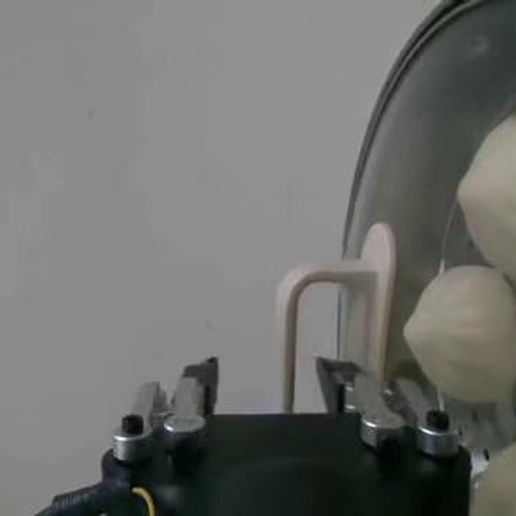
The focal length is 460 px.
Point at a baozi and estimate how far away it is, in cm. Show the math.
Position in the image: (464, 323)
Edges: (464, 267), (464, 400)
Span in the image = 400 - 267 = 133 px
Actual span: about 7.3 cm
Depth = focal length * actual span / span in the image = 460 * 7.3 / 133 = 25.2 cm
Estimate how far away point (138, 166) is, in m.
0.490
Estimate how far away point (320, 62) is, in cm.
49.2
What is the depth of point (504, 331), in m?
0.230
